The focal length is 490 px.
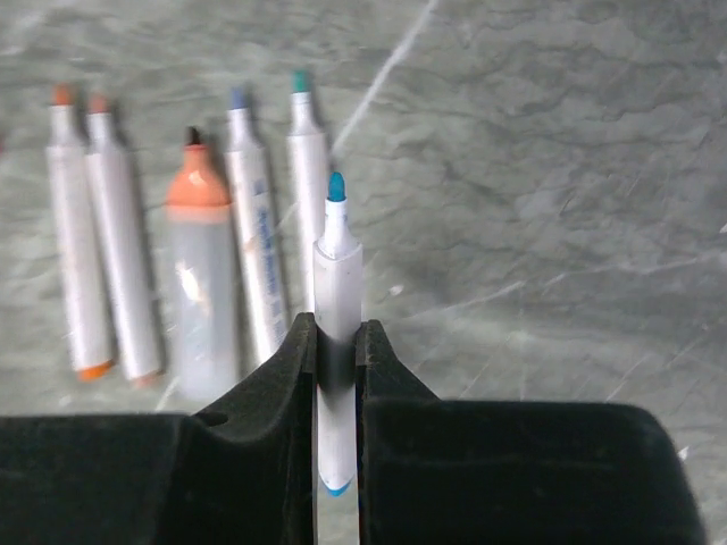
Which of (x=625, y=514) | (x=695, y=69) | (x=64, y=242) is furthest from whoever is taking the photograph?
(x=64, y=242)

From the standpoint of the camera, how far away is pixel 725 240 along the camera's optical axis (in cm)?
17.0

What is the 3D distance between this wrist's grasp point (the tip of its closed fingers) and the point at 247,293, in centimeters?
5.3

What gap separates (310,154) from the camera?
0.547 feet

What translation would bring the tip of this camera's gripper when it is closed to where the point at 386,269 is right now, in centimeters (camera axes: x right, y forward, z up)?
(1.4, 3.4, 1.9)

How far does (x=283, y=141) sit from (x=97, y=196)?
0.071 meters

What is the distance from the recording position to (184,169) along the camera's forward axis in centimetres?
16.8

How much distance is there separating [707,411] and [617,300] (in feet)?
0.200

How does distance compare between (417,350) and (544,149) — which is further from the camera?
(417,350)

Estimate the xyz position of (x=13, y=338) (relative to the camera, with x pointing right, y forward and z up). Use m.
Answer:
(-0.148, 0.207, -0.028)

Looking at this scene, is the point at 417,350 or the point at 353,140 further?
the point at 417,350

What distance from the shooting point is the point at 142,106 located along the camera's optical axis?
0.567 ft

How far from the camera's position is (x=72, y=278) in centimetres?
18.6

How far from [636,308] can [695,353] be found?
3.0 cm

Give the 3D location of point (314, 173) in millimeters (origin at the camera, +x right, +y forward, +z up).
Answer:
(-17, 169, 34)

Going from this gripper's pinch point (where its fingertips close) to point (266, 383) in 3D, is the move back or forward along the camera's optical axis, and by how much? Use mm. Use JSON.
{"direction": "back", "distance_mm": 54}

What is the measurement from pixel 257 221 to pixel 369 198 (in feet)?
0.133

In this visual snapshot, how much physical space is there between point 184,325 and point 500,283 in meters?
0.119

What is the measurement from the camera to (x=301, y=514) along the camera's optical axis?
7.6cm

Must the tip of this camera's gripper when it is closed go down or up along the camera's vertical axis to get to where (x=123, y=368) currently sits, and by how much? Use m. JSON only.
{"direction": "down", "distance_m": 0.022}

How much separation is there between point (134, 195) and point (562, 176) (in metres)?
0.154

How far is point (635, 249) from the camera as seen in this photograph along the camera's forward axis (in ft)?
0.569

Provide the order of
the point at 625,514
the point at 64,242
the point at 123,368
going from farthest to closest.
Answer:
the point at 123,368 > the point at 64,242 > the point at 625,514

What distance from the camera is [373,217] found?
0.178m

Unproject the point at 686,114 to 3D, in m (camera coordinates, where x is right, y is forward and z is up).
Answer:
(0.105, 0.158, 0.052)

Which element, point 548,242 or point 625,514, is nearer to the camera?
point 625,514

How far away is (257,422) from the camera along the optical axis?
0.244 ft
